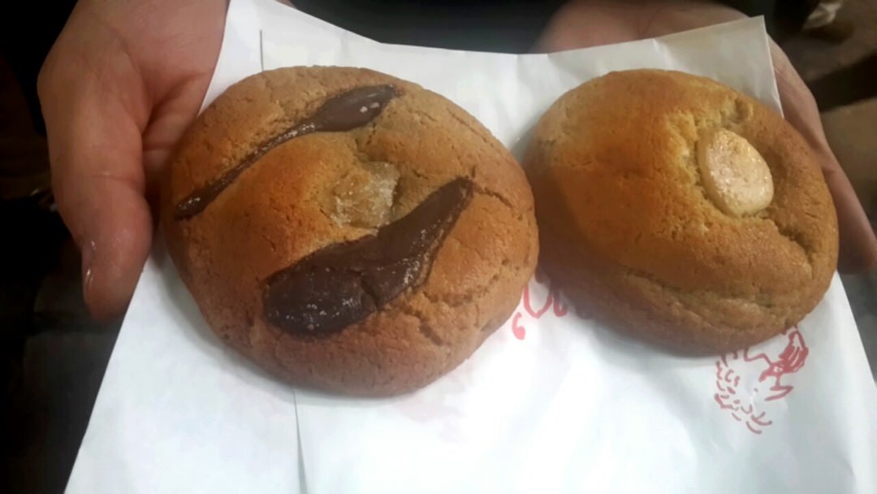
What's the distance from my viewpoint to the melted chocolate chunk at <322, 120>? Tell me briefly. Looks like 0.296 metres.
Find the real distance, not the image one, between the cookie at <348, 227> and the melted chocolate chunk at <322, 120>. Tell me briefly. Looks like 0.036 metres.
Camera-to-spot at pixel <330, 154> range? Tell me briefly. It's about 0.286 metres away.
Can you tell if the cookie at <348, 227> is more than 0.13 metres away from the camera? yes
